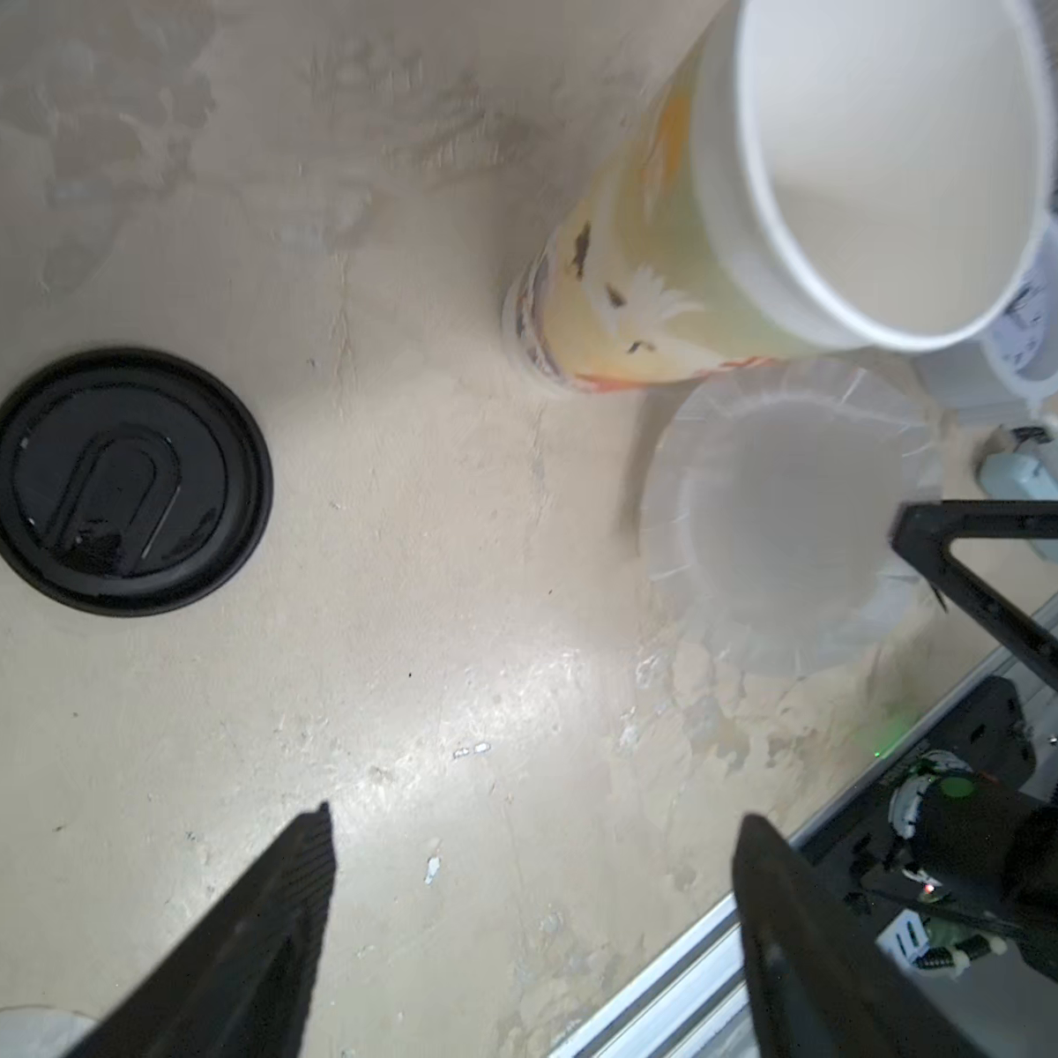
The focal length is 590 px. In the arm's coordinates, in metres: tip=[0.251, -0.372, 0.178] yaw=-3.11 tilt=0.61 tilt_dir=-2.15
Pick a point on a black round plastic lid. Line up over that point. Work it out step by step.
Black round plastic lid: at (125, 457)
Going straight down, the gripper lands at: (392, 653)
Offset right in the picture ≈ -0.088 m
Offset up in the picture ≈ 0.071 m
Picture right, in the arm's axes = (cos(yaw), sin(yaw)) = (cos(-3.11), sin(-3.11)) = (-1.000, -0.032)
Picture up, in the arm's axes = (-sin(yaw), cos(yaw)) = (0.032, -1.000)
Move = offset right × picture right + offset up × picture up = -0.088 × (-1.000, -0.032) + 0.071 × (0.032, -1.000) = (0.090, -0.068) m
Target = tip + move = (0.251, -0.372) + (0.090, -0.068) = (0.341, -0.440) m
Length of the move = √(0.090² + (-0.068)²) = 0.113 m
Already lined up (within 0.02 m)? 0.113 ≥ 0.02, so no
